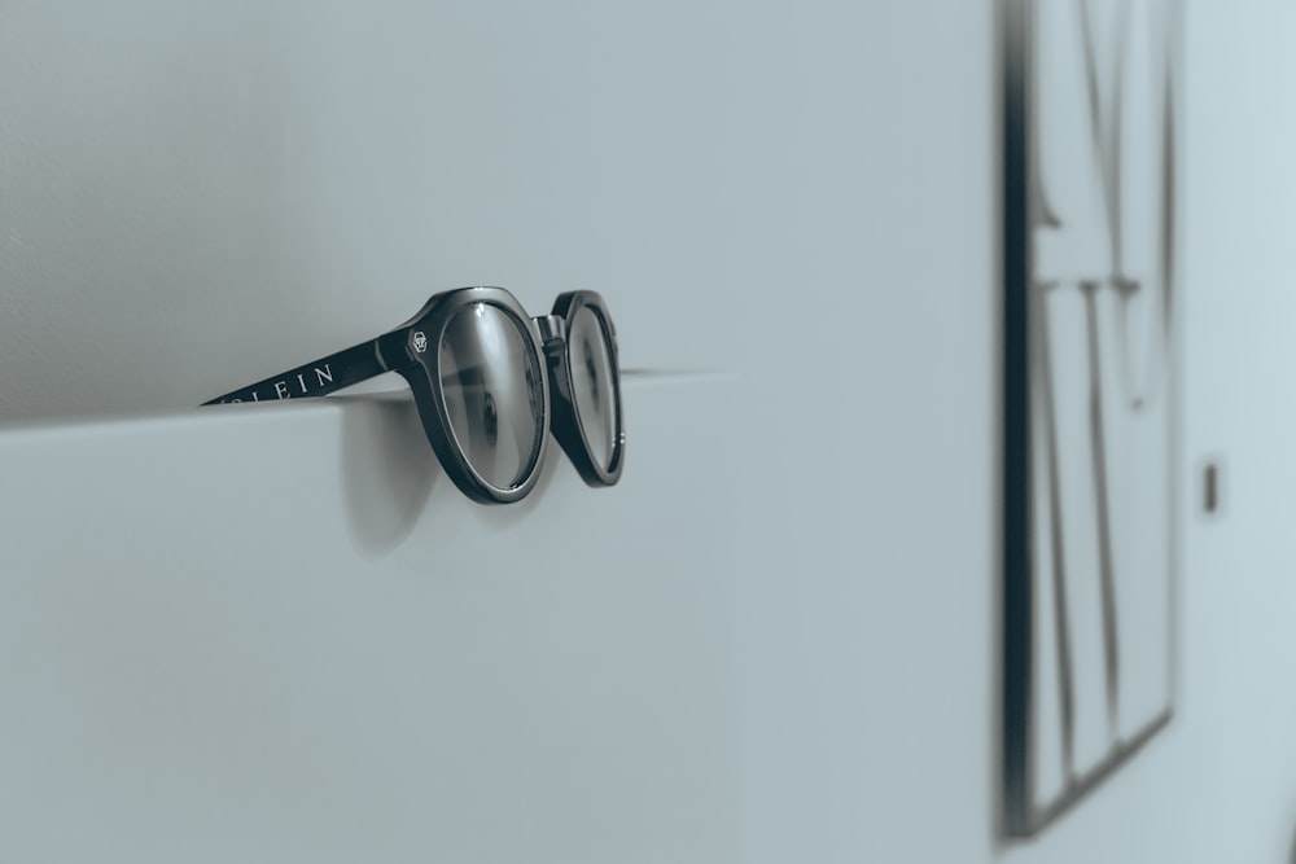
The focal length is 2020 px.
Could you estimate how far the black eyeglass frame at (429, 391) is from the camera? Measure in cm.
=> Looking through the camera, the black eyeglass frame at (429, 391) is about 50.5cm away.
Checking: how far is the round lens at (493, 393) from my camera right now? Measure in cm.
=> The round lens at (493, 393) is at a depth of 52.3cm.
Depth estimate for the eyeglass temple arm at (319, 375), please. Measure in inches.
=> The eyeglass temple arm at (319, 375) appears at a camera distance of 19.9in.
